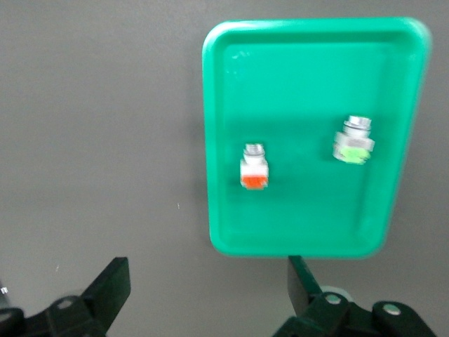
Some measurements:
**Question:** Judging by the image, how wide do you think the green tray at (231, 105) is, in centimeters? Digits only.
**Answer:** 26.4

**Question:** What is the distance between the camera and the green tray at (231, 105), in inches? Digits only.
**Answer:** 14.5

